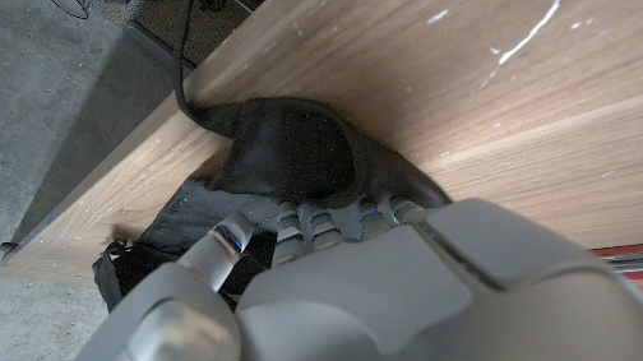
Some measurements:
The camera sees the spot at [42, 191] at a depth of 760 millimeters.
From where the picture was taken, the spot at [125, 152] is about 170 millimeters away.
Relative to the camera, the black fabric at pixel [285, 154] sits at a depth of 128 millimeters.
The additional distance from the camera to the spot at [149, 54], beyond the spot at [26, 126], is 359 millimeters.
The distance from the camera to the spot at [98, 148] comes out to 903 millimeters.
